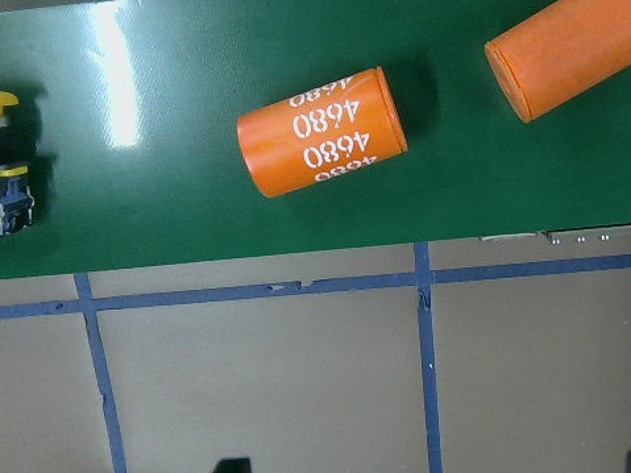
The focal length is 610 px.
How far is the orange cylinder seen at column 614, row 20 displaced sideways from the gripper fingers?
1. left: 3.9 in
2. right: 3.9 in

2

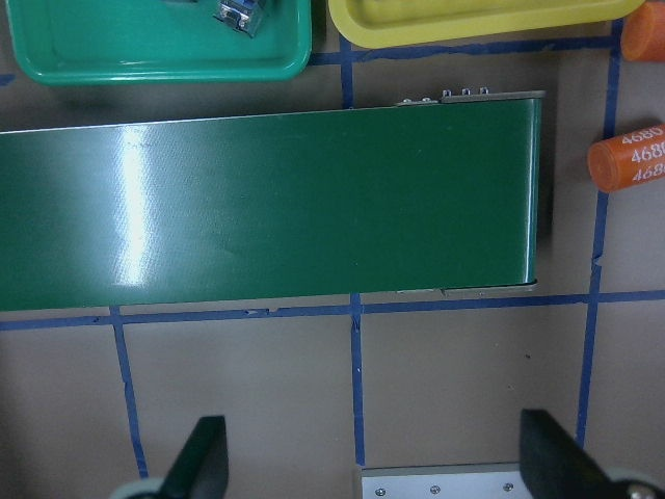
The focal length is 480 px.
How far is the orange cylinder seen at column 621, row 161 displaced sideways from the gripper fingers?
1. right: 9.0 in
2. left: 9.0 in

1

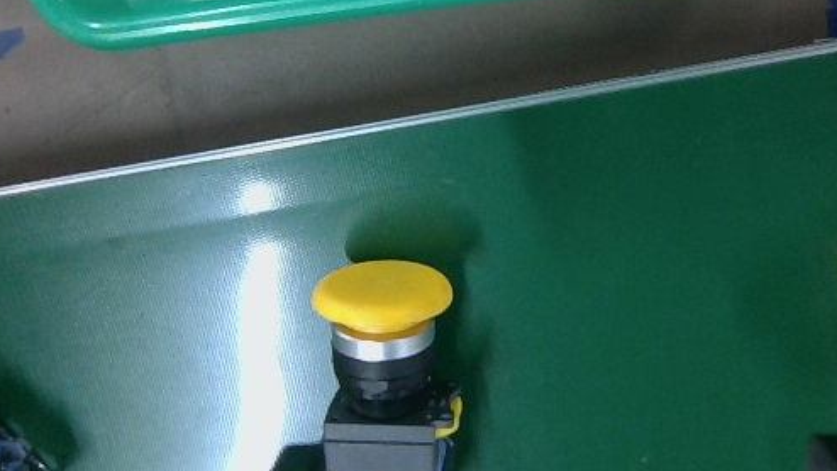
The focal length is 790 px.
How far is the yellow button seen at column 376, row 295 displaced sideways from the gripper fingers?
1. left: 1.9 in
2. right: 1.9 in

1

